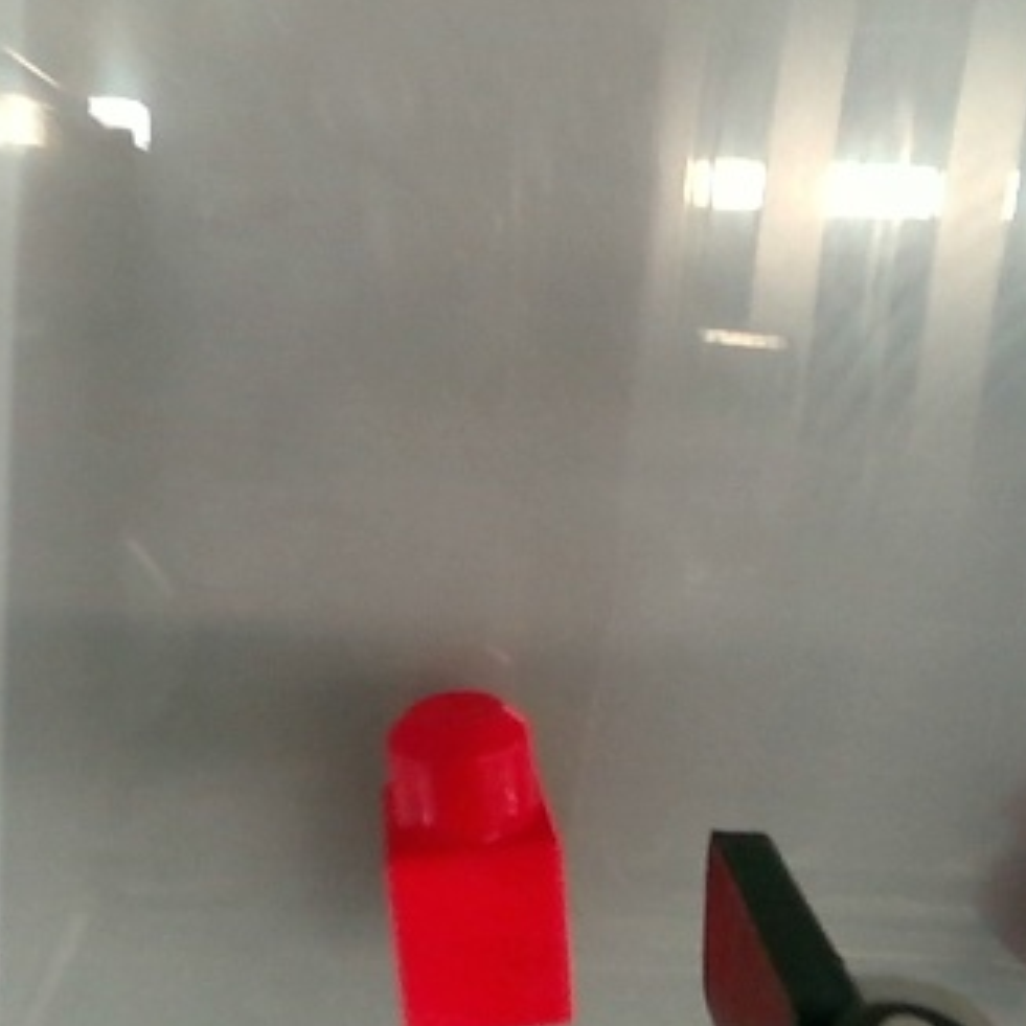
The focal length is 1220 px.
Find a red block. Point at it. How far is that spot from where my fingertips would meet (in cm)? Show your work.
Where the fingertips would meet: pixel (347, 903), depth ≈ 16.4 cm
Red block: pixel (475, 870), depth ≈ 21.0 cm
Ahead = object depth − fingertip depth = 21.0 − 16.4 = 4.6 cm
Right of the fingertips ≈ 1.9 cm
Down from the fingertips ≈ 1.2 cm
Straight-line distance = √(ahead² + right² + down²) = √(4.6² + 1.9² + 1.2²) = 5.1 cm
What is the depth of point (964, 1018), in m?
0.108
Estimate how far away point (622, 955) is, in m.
0.255
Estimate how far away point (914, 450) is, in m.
0.237
